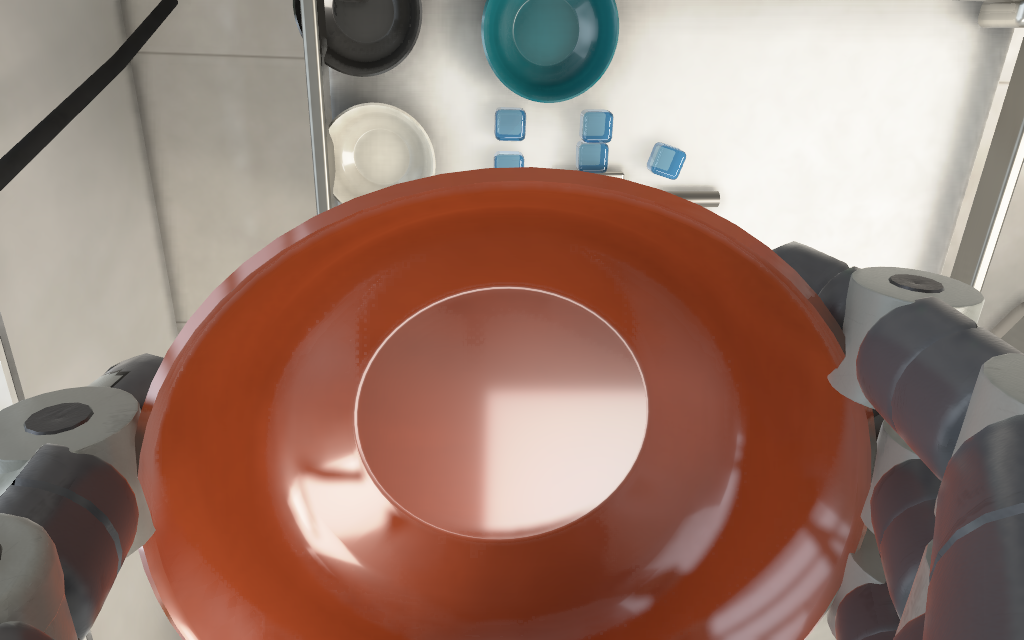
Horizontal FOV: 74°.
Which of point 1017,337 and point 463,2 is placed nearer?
point 463,2

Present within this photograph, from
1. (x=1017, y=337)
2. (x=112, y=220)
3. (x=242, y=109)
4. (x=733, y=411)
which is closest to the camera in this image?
(x=733, y=411)

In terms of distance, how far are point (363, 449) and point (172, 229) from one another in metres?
1.559

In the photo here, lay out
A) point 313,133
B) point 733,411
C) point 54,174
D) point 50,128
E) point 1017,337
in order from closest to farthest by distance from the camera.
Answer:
point 733,411
point 313,133
point 50,128
point 54,174
point 1017,337

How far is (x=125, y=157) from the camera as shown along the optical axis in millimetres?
1379

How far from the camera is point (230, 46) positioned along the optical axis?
139.3cm

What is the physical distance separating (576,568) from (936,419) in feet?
0.391

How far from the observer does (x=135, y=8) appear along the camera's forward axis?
1358mm

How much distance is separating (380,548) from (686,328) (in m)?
0.101

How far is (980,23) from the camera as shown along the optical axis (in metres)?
0.623

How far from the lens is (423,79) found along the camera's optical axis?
621 mm

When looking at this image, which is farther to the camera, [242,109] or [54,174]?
[242,109]

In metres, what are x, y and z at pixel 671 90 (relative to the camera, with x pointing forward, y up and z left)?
(0.635, 0.215, -0.149)

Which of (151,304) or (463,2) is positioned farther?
(151,304)

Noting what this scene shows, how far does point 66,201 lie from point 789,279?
135.9 cm

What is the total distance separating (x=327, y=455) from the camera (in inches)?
6.86

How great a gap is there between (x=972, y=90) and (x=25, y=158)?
3.512 feet

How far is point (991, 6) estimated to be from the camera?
60.8 centimetres

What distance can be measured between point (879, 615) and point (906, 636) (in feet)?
0.141

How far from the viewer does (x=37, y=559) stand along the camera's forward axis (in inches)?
3.51

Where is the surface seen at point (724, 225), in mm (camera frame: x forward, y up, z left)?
(115, 16, -36)

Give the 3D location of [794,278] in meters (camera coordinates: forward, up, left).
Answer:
(0.120, 0.007, -0.050)

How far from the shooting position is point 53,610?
0.090 m
